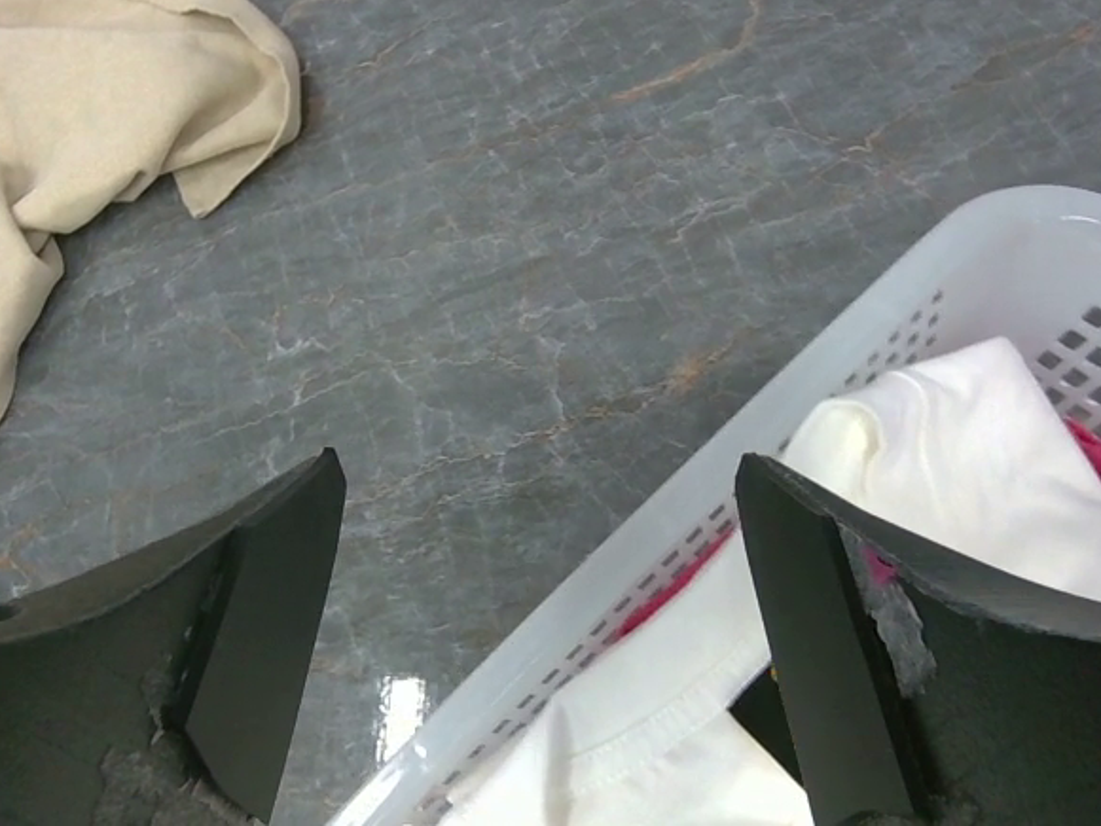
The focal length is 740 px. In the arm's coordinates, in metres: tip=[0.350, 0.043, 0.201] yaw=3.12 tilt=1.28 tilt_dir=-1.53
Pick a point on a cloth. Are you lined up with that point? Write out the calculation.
Cloth: at (107, 67)
Going straight down, the gripper lands at: (591, 548)
Error right in the picture ≈ -0.288 m
Error up in the picture ≈ 0.302 m
Picture right, in the arm's axes = (cos(yaw), sin(yaw)) = (cos(3.12), sin(3.12)) = (-1.000, 0.022)
Picture up, in the arm's axes = (-sin(yaw), cos(yaw)) = (-0.022, -1.000)
Move = error right × picture right + error up × picture up = -0.288 × (-1.000, 0.022) + 0.302 × (-0.022, -1.000) = (0.281, -0.308) m
Target = tip + move = (0.350, 0.043) + (0.281, -0.308) = (0.631, -0.265) m
Distance to move = √(0.281² + (-0.308)²) = 0.417 m
Lined up (within 0.02 m)? 0.417 ≥ 0.02, so no
